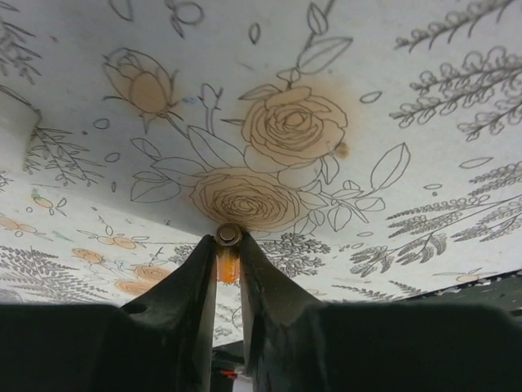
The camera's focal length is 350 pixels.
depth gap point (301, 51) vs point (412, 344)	4.2 centimeters
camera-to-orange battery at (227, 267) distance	15.0 centimeters
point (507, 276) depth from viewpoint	15.0 centimeters
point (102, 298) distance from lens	27.0 centimeters
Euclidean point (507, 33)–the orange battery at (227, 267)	11.7 centimeters
